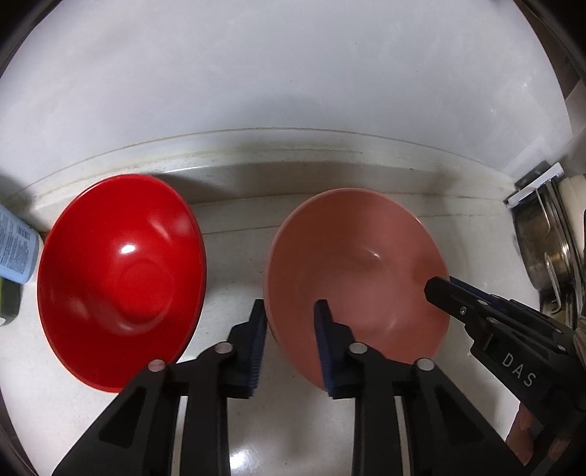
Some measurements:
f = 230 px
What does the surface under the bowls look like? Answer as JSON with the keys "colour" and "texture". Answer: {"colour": "white or pale grey", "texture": "smooth"}
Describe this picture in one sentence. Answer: A red bowl and a pink bowl sit on a pale surface, with black gripper fingers in front of them and a shiny metal container at the right edge.
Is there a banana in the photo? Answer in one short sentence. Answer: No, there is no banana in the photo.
Camera distance of point (130, 137)? Reply in plain English. Answer: Roughly 10.6 centimetres.
Checking: how far is the smaller red bowl seen at (121, 278) from my camera right now? Reply in plain English. Answer: Somewhere near 12.7 centimetres.
What distance is the pink bowl seen at (359, 264) from the camera at? Reply in plain English. Answer: Looks like 16.1 centimetres.
